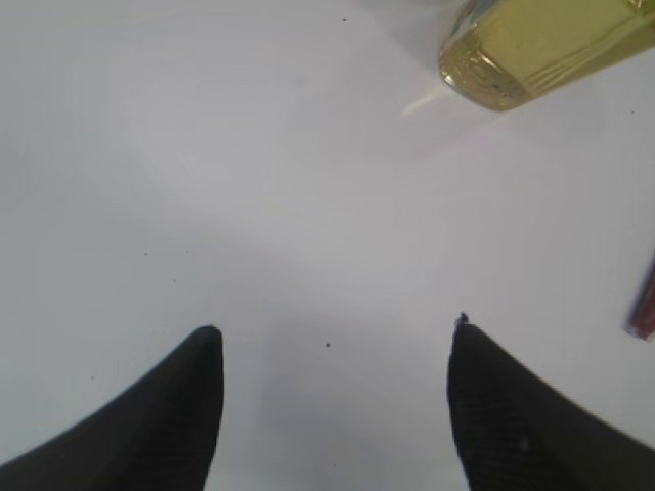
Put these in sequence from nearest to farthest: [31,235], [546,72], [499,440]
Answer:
[499,440] → [546,72] → [31,235]

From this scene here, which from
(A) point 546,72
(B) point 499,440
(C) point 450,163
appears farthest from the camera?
(C) point 450,163

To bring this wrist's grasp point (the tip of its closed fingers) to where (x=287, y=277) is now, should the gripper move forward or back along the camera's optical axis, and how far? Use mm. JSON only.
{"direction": "forward", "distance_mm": 168}

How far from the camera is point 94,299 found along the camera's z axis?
27.4 centimetres

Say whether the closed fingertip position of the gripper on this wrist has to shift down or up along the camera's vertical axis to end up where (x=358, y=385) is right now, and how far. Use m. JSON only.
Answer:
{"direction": "down", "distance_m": 0.059}

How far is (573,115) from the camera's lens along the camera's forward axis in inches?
12.46

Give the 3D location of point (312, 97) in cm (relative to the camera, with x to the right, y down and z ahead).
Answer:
(-0.9, -7.6, 29.2)

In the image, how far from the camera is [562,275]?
0.313 meters

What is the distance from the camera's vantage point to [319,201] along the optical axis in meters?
0.292

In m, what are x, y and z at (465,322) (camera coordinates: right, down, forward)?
(0.083, 0.056, 0.303)

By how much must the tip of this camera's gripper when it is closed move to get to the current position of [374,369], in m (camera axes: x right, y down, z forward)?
(0.025, 0.051, 0.174)

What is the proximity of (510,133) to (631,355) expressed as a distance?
159mm

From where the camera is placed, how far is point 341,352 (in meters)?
0.292

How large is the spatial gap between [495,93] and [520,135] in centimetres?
3.6

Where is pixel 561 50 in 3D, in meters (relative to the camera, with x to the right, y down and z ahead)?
(0.105, -0.080, 0.227)

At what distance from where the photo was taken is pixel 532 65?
0.822 ft

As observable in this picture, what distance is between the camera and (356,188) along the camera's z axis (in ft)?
0.968

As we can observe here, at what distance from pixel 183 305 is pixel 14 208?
10.1cm

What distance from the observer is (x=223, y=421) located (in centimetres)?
28.2

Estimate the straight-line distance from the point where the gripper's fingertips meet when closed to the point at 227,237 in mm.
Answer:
176

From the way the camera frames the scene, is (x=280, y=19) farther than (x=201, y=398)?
Yes

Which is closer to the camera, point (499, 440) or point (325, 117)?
point (499, 440)

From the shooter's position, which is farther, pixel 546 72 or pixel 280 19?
pixel 280 19

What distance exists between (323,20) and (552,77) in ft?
0.426

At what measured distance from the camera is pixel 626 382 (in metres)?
0.317

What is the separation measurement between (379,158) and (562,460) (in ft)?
0.789

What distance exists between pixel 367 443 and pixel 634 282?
0.194m
